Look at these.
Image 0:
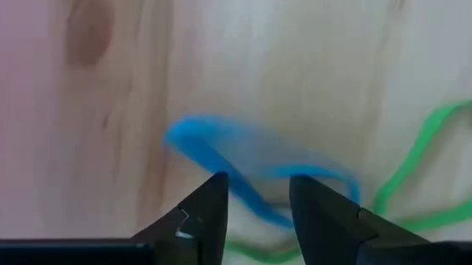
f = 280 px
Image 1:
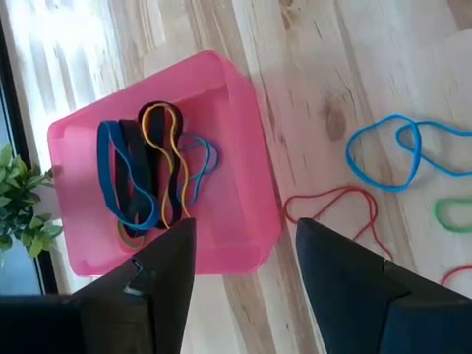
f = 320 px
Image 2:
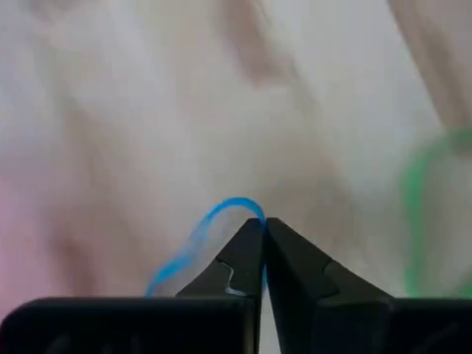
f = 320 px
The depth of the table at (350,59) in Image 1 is 27.2 centimeters.
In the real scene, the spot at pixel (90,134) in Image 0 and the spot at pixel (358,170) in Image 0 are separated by 11.0 centimeters, point to point.
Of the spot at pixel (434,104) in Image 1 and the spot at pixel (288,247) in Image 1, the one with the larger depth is the spot at pixel (288,247) in Image 1.
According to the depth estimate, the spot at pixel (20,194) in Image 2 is 13.2 centimeters from the camera.
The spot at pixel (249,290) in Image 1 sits 33.2 centimeters from the camera.
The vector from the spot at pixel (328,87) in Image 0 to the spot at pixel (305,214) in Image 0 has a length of 5.1 centimeters.
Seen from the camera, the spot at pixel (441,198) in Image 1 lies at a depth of 24.7 centimeters.
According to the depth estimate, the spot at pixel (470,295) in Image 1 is 24.3 centimeters from the camera.
